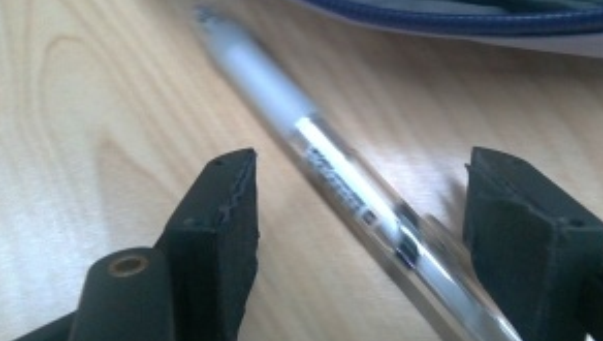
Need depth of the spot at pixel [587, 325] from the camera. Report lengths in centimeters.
The depth is 6.5 centimeters.
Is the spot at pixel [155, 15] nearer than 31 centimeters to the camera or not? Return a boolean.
True
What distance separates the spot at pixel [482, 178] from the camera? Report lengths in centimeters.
It's about 8.3 centimeters away.
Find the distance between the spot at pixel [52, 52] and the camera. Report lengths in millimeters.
It's roughly 139 millimeters from the lens.
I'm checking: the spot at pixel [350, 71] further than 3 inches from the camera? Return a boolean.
True
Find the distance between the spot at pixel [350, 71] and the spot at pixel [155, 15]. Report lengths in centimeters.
I get 6.3 centimeters.
